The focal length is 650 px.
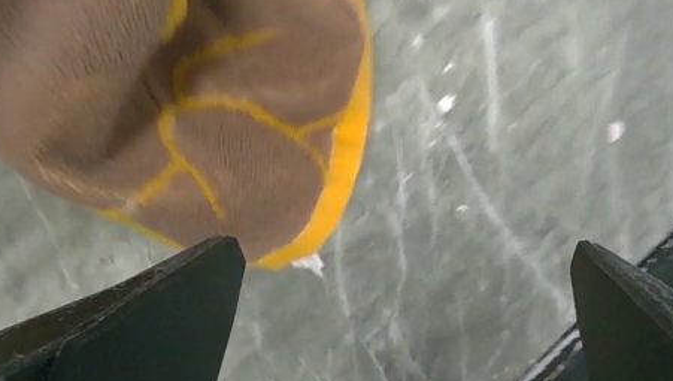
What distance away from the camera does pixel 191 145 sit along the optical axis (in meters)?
0.199

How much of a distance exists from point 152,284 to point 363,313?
0.159 metres

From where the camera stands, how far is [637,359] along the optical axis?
0.324 ft

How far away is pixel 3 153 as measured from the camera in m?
0.167

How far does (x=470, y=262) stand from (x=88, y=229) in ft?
0.506

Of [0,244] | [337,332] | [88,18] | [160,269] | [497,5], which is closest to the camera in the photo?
[160,269]

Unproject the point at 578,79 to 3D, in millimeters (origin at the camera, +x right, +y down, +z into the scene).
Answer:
(119, -54, 303)

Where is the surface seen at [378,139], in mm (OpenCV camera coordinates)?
(18, -21, 261)

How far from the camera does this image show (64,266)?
219 mm

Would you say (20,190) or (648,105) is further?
(648,105)

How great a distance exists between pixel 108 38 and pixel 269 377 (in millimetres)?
140

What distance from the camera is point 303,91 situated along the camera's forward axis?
22.4cm

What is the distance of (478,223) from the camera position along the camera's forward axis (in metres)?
0.285

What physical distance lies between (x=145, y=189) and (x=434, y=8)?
0.483ft

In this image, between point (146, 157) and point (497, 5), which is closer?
point (146, 157)

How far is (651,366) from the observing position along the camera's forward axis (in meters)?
0.093

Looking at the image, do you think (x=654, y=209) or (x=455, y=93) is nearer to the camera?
(x=455, y=93)

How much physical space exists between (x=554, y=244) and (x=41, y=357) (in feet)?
0.860

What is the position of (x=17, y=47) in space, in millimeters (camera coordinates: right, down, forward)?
(-75, -34, 164)

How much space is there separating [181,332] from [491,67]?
204 millimetres

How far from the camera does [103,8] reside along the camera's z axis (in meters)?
0.165

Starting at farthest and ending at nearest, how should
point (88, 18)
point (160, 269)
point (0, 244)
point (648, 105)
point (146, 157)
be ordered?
point (648, 105), point (0, 244), point (146, 157), point (88, 18), point (160, 269)

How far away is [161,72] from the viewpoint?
0.677 ft
